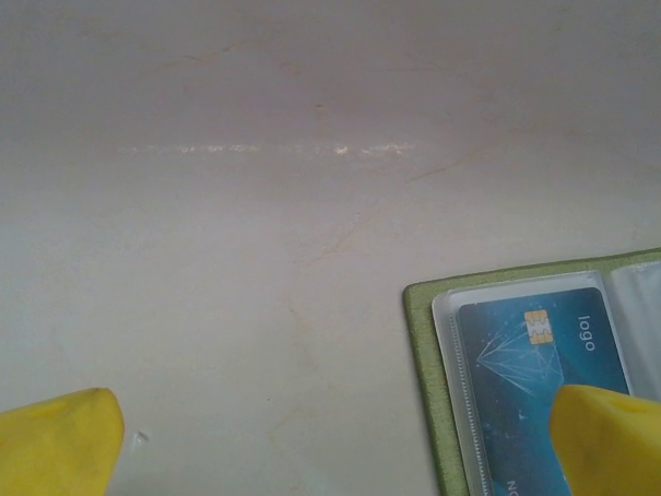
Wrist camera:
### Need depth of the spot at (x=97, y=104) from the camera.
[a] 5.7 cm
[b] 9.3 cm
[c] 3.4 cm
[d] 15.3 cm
d

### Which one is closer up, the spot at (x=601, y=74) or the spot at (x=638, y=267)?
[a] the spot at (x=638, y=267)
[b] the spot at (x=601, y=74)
a

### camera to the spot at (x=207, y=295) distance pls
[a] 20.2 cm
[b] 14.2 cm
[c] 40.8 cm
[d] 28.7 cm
b

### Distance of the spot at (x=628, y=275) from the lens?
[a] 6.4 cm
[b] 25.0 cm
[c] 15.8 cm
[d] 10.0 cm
c

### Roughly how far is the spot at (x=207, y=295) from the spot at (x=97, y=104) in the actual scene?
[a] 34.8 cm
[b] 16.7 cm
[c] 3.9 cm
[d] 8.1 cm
d

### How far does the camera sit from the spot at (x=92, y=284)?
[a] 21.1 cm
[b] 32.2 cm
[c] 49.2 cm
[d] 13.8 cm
d

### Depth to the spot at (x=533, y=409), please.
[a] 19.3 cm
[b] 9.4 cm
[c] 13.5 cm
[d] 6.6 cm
c

